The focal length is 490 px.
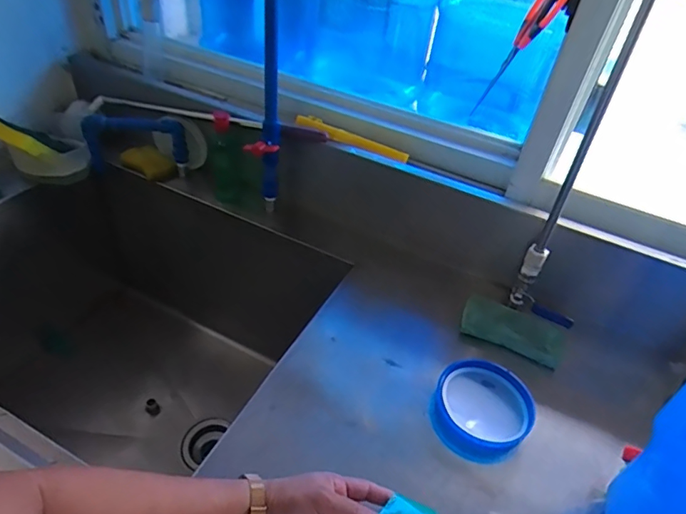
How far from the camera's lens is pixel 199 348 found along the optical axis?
130.2cm

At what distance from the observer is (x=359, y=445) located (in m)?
0.603

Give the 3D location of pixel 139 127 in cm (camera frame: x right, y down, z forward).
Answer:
(-37.1, -23.7, 89.9)

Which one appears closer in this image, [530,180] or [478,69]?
[530,180]

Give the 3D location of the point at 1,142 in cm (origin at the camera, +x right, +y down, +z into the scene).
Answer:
(-53.8, -18.0, 77.7)

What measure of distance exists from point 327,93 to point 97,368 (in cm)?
85.2

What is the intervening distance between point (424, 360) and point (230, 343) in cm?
77.2

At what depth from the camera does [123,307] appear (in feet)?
3.888

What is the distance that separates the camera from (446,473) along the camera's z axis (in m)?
0.582

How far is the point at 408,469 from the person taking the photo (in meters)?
0.584

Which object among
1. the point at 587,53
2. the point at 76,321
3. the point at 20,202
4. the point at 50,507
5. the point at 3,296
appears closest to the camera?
the point at 50,507

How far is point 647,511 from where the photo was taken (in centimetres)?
43.4

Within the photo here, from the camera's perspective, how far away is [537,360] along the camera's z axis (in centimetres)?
71.6

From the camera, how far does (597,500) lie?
1.881 feet

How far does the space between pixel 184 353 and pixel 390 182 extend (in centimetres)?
76.7

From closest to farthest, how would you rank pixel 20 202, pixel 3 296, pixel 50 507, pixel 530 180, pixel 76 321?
pixel 50 507 → pixel 530 180 → pixel 20 202 → pixel 3 296 → pixel 76 321

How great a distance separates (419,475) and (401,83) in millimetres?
758

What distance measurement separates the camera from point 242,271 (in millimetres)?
1279

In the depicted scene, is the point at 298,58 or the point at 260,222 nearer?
the point at 260,222

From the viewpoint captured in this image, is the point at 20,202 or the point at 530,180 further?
the point at 20,202

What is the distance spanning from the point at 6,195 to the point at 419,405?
2.510ft

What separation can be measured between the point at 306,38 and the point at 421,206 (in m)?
0.459

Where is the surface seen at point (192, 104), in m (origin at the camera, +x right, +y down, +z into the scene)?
(-0.288, -0.292, 0.943)
